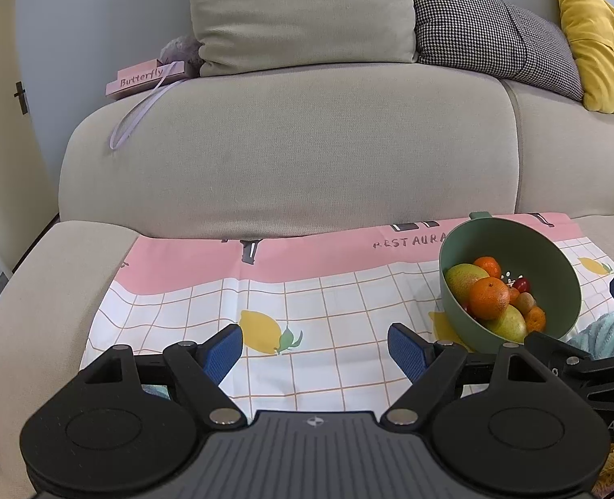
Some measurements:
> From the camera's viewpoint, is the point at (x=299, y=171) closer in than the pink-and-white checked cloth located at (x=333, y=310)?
nope
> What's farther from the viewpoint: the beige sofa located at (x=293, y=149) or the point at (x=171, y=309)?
The beige sofa located at (x=293, y=149).
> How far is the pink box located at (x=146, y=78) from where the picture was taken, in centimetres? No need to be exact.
Somewhere near 47 cm.
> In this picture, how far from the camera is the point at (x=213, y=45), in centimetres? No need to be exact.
Looks like 44 cm.
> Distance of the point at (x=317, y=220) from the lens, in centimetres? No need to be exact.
Roughly 50 cm.
